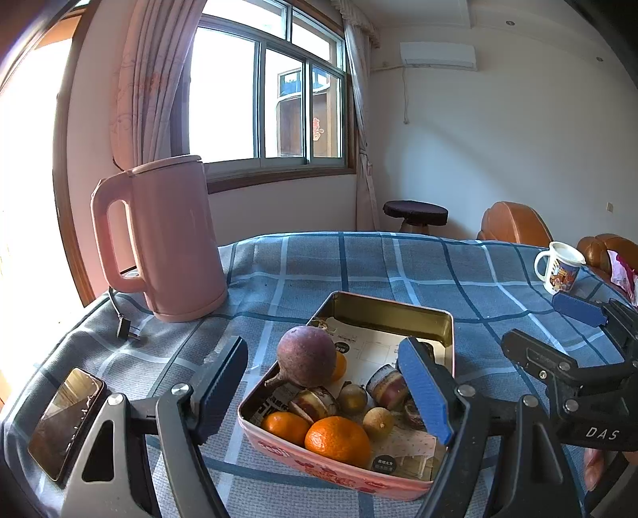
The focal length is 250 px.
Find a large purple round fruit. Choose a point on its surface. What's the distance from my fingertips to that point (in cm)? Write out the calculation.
Where the fingertips would meet: at (320, 338), depth ≈ 13.1 cm
Large purple round fruit: at (306, 356), depth ≈ 16.9 cm
Ahead = object depth - fingertip depth = 16.9 - 13.1 = 3.8 cm
Right of the fingertips ≈ -1.0 cm
Down from the fingertips ≈ 2.4 cm
Total distance = √(ahead² + right² + down²) = √(3.8² + (-1.0)² + 2.4²) = 4.6 cm
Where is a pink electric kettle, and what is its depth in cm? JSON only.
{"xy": [167, 238], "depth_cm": 27.5}
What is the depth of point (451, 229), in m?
2.334
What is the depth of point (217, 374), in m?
0.086
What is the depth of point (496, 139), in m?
1.683
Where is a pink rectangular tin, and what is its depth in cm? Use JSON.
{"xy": [414, 314], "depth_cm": 27.4}
